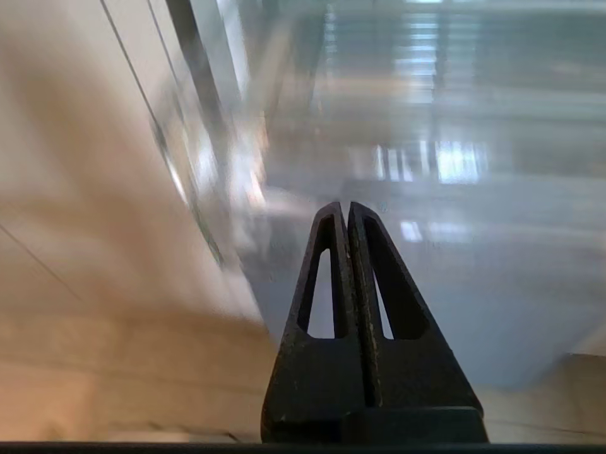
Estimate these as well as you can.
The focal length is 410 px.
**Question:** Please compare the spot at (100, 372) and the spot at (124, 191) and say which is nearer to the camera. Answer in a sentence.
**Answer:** The spot at (124, 191) sits closer.

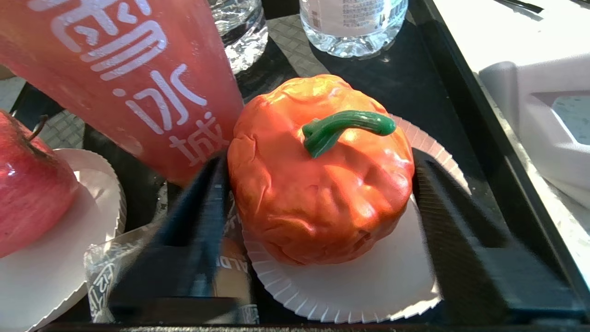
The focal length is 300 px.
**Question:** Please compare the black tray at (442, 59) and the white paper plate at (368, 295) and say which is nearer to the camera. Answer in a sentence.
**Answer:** The white paper plate sits closer.

